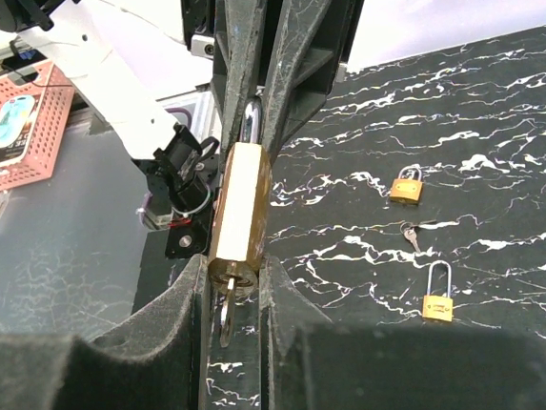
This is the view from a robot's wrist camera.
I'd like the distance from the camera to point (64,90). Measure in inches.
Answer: about 37.2 inches
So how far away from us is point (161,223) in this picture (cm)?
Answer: about 66.2 centimetres
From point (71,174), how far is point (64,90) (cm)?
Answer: about 25.1 centimetres
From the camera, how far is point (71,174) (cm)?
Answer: about 82.4 centimetres
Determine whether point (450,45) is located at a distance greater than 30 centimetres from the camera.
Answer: yes
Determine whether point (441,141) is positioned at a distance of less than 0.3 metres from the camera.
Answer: no
